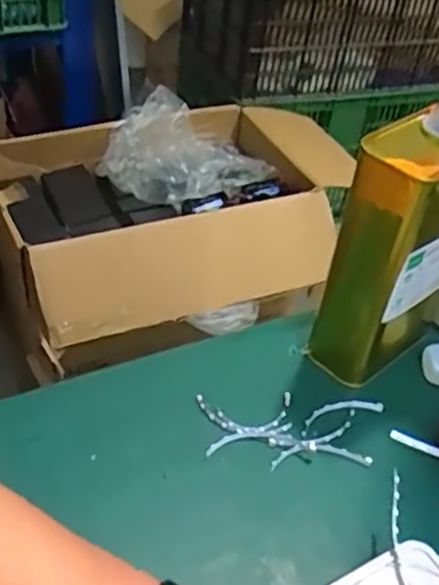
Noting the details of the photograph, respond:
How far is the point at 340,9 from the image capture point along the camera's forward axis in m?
1.586

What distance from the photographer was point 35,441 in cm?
51.5

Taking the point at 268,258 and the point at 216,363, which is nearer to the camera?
the point at 216,363

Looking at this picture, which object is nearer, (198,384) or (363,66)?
(198,384)

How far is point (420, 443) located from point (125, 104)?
4.338ft

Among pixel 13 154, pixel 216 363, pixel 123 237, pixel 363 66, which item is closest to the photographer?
pixel 216 363

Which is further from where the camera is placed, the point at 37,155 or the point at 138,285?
the point at 37,155

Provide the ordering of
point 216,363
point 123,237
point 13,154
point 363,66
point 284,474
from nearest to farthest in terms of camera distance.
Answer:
1. point 284,474
2. point 216,363
3. point 123,237
4. point 13,154
5. point 363,66

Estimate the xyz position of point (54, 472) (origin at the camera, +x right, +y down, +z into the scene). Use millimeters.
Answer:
(-119, 130, 504)

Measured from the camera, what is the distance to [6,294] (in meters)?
1.606

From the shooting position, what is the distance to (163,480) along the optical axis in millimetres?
507

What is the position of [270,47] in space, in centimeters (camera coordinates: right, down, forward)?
(11.3, -54.6, 159.7)

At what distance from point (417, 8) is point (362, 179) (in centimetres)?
132.5

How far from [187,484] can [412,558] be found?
166mm

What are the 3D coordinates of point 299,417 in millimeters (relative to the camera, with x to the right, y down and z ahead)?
(62, 97, 544)

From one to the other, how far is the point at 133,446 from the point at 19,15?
117.6 cm

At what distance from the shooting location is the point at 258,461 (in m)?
0.516

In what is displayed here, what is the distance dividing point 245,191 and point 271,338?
36.12 inches

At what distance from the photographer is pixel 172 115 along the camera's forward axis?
154.7 cm

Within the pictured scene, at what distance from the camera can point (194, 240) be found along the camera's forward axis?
53.53 inches

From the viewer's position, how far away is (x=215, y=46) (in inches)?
67.65

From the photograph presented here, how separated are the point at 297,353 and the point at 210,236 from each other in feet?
2.608

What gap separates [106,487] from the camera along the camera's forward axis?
1.653 ft
